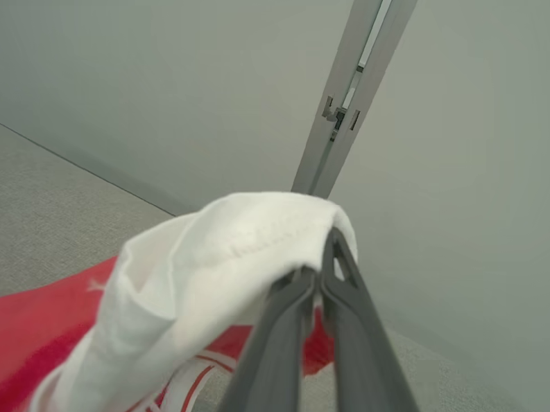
[request] Give me the direct distance from the surface at (290, 153) to the surface at (35, 52). A rough figure will do. Say it as you would aloud.
[reply] fifty-six centimetres
[request] Am I right that the surface at (151, 147) is closer to the camera than the surface at (480, 295), or not?
[reply] no
[request] Given the surface at (290, 153) and the surface at (35, 52), return the one closer to the camera.
[reply] the surface at (290, 153)
[request] Work out how far the surface at (367, 198) is from the camera's viewpoint. A rough figure will do. Say it as you would aloud.
[reply] fifty-eight centimetres
[request] How much distance separates the camera from the surface at (338, 124)? A rough figure will do. Say it as you would aloud.
[reply] fifty-four centimetres
[request] Please tell me the depth of the surface at (80, 10) as seen from the camera. A rough figure will do. Say it as you would aloud.
[reply] sixty-two centimetres
